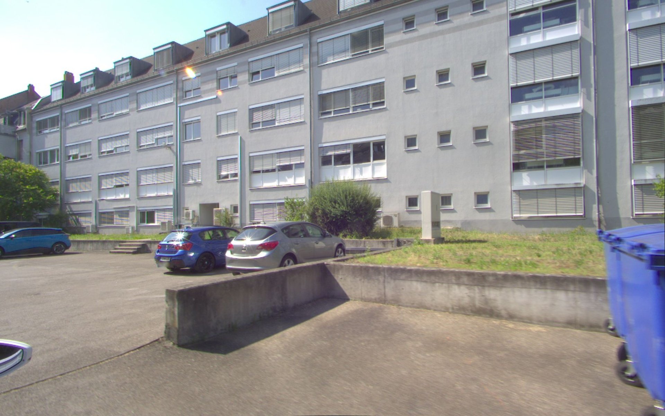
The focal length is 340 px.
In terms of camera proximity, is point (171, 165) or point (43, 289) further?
point (171, 165)

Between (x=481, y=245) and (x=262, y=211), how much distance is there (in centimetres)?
1504

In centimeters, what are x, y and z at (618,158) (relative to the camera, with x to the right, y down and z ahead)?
(1185, -222, 1414)

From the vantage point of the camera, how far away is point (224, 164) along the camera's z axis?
23.8 metres

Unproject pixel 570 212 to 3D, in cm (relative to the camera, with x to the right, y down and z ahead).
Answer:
(1033, -6, 1477)

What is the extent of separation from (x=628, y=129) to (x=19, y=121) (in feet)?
171

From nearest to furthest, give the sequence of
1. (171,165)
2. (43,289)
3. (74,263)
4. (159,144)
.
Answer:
(43,289), (74,263), (171,165), (159,144)

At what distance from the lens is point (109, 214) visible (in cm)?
3157

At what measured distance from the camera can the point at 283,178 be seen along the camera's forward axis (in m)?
21.6

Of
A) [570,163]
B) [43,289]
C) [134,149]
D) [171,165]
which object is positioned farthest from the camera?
[134,149]

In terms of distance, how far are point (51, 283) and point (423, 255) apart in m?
9.87

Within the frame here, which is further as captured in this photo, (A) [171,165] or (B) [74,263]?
(A) [171,165]

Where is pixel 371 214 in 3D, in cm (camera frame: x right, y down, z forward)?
(163, -1, 1435)

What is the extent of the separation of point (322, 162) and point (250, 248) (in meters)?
13.0

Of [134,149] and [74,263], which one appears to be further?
[134,149]

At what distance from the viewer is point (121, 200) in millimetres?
28646

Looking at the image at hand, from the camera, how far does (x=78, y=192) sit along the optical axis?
31745 millimetres

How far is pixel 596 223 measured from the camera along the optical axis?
1440 centimetres

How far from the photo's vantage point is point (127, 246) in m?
18.7

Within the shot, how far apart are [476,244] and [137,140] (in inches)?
1083

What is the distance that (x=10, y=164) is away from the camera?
29.8 m

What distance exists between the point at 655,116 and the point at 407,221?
10792 mm

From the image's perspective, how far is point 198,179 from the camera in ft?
81.3
